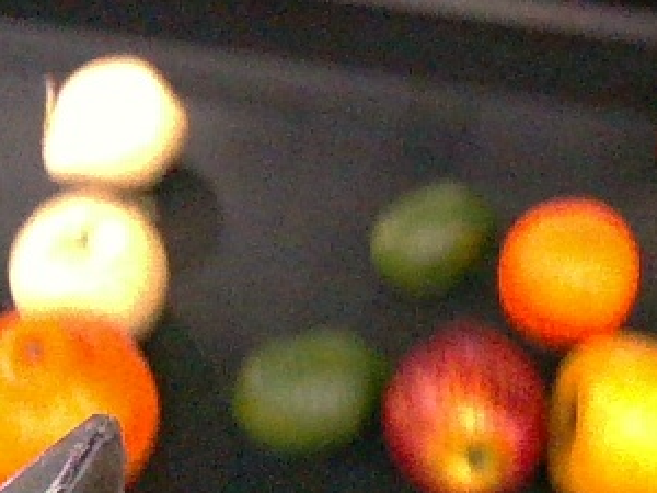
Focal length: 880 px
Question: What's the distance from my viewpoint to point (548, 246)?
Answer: Approximately 17.8 in

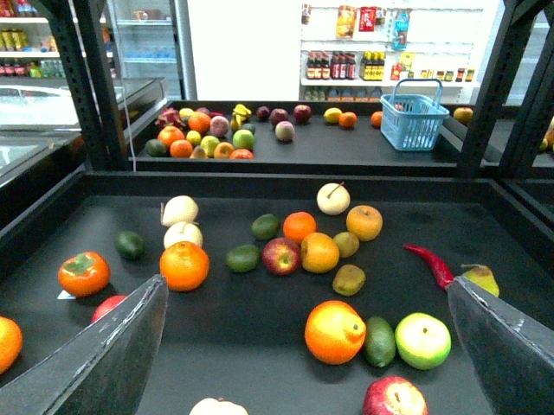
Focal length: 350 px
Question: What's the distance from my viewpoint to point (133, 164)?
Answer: Approximately 41.9 in

